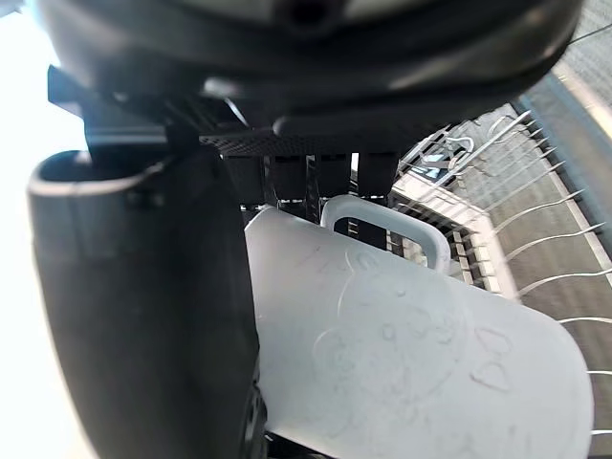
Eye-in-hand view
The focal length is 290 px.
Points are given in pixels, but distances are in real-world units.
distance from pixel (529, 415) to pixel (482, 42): 8.0 cm.
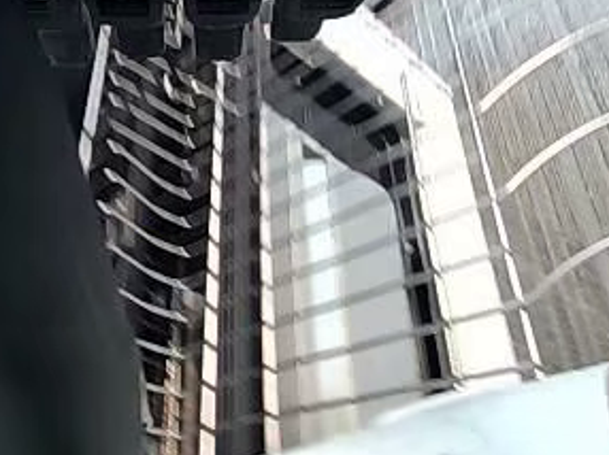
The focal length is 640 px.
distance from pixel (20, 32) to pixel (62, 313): 2.8 cm.
